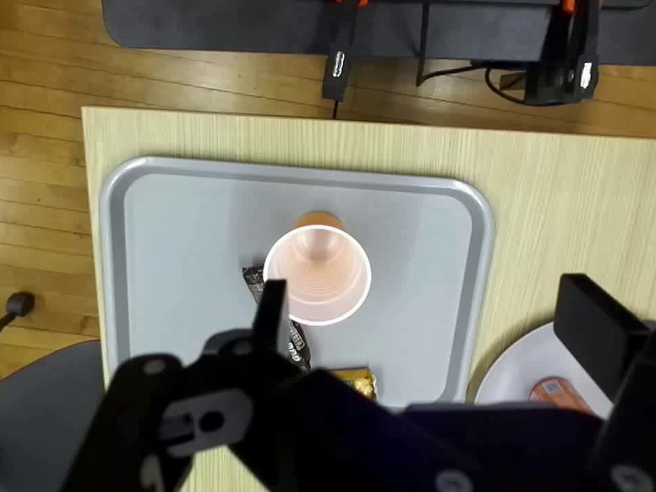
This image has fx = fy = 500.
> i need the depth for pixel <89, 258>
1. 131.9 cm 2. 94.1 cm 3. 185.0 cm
1
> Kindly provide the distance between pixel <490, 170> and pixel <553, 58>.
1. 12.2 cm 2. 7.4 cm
1
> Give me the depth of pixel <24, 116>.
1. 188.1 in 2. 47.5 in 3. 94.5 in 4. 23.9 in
2
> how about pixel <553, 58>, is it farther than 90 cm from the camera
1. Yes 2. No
2
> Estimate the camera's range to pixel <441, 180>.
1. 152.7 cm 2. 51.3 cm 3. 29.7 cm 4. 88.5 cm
2
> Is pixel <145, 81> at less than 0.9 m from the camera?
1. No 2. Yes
1
